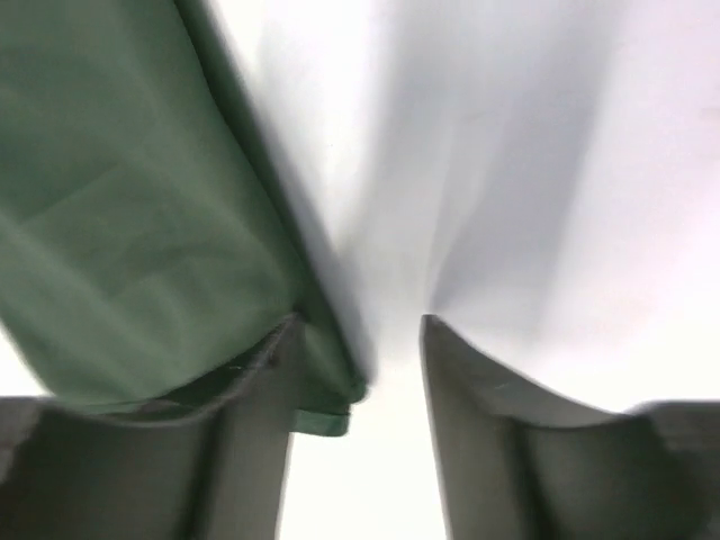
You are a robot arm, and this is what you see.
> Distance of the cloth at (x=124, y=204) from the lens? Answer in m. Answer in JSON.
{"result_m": 0.173}
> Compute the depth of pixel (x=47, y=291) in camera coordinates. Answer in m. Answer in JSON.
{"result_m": 0.219}
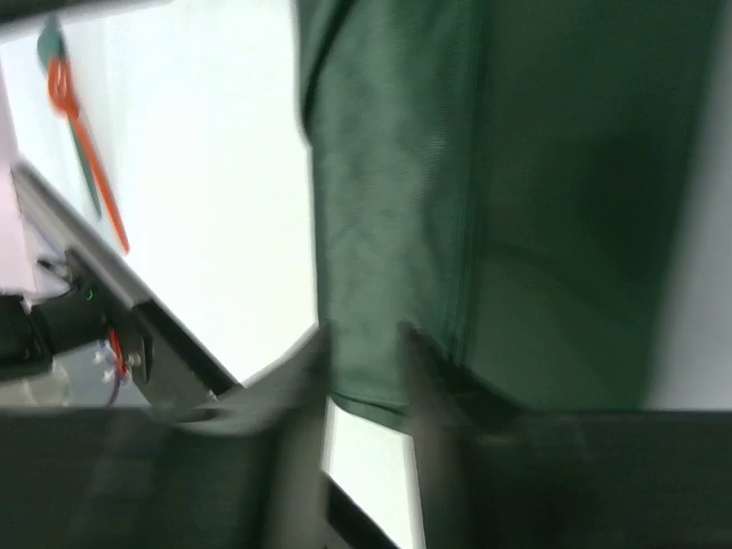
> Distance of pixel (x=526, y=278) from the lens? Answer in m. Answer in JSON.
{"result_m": 0.168}
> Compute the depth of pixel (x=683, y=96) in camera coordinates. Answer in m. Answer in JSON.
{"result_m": 0.125}
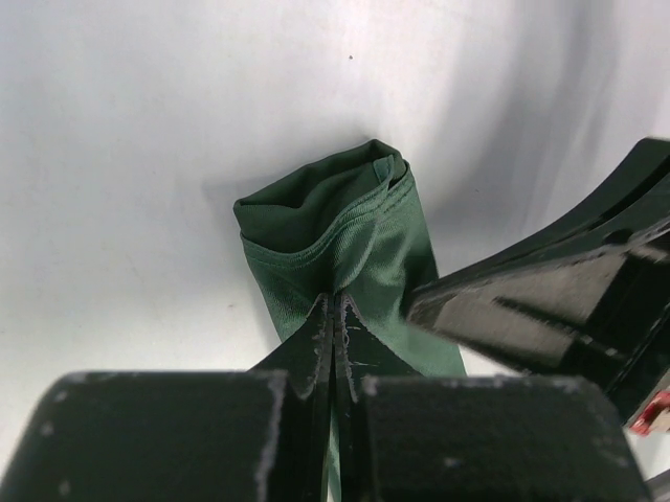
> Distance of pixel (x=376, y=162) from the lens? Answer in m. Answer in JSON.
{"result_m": 0.149}
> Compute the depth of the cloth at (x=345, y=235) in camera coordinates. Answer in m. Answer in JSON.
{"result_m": 0.142}
